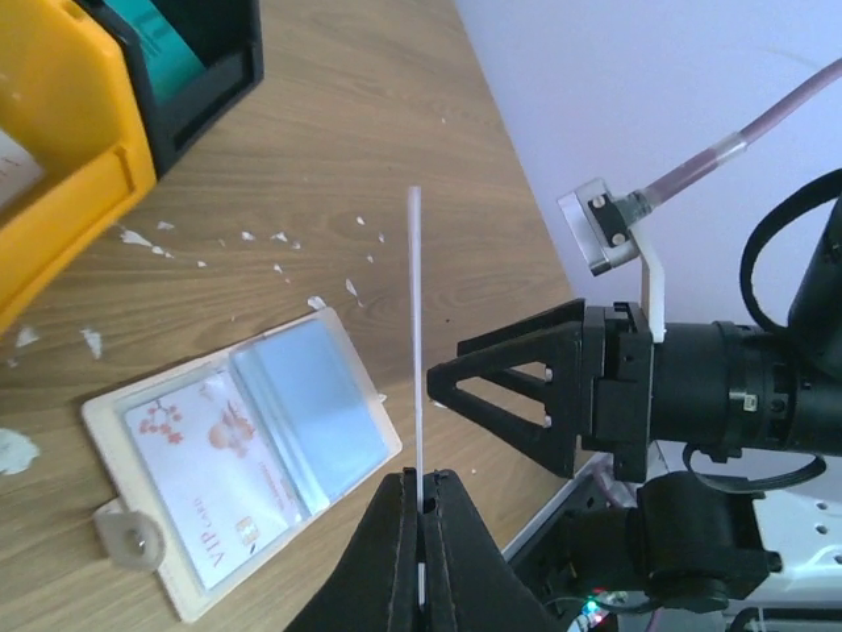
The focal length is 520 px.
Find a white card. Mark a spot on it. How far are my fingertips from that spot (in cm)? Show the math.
Where the fingertips would meet: pixel (423, 506), depth ≈ 9.5 cm
White card: pixel (226, 493), depth ≈ 24.3 cm
Forward = object depth − fingertip depth = 24.3 − 9.5 = 14.8 cm
Right of the fingertips ≈ -9.2 cm
Down from the fingertips ≈ 4.7 cm
Total distance = √(forward² + right² + down²) = √(14.8² + (-9.2)² + 4.7²) = 18.0 cm
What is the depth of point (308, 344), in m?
0.309
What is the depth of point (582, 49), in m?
0.654
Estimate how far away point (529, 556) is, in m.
0.399
